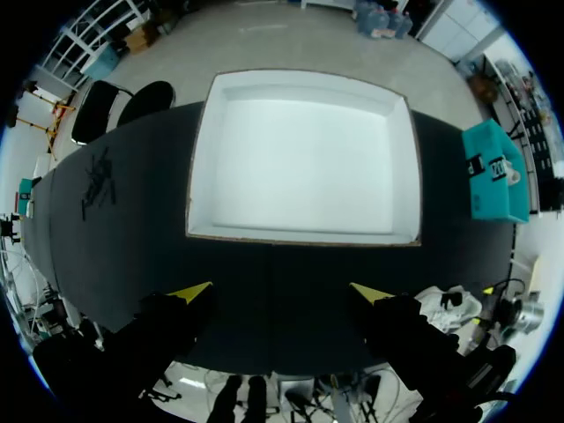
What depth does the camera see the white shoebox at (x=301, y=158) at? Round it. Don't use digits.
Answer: Fourteen inches.
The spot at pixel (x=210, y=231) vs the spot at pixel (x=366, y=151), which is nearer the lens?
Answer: The spot at pixel (x=210, y=231).
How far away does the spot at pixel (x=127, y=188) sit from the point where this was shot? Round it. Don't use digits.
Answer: Fourteen inches.
